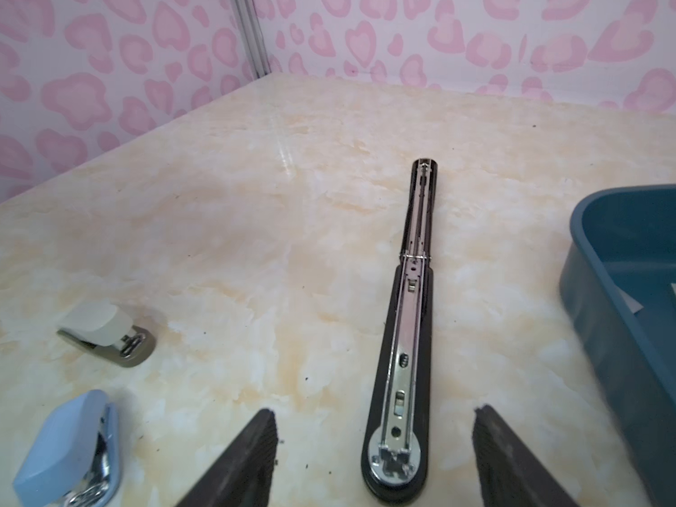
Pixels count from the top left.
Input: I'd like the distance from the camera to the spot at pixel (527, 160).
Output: 341 mm from the camera.
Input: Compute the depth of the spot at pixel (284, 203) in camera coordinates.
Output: Maybe 359 mm.
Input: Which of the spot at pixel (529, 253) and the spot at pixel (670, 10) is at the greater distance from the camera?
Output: The spot at pixel (670, 10) is further away.
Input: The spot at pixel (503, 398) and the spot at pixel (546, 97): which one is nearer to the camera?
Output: Pretty sure it's the spot at pixel (503, 398).
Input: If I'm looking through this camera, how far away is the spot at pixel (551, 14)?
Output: It's 410 mm away.
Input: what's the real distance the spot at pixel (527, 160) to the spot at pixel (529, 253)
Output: Best guess: 153 mm.
